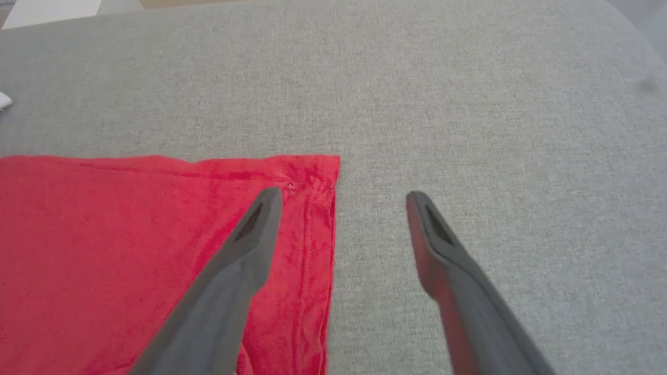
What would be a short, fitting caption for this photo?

Red cloth on a grey surface

Relative to the spot at (325, 248), how far back does the point at (265, 141) sit? Use a full sentence.

Relative to the camera, the point at (265, 141) is deeper than the spot at (325, 248) by 3.6 cm.

Of the point at (309, 350) and the point at (35, 122), which sits deeper in the scene? Use a full sentence.

Between the point at (309, 350) and the point at (35, 122), the object deeper in the scene is the point at (35, 122).

What's the depth to the point at (265, 93)? Use a full sentence.

The point at (265, 93) appears at a camera distance of 26.1 cm.

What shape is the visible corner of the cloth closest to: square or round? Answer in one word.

Square

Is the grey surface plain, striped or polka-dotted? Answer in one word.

Plain

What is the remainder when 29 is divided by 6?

The remainder is 5

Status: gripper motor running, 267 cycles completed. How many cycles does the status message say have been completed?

The status message says 267 cycles have been completed.

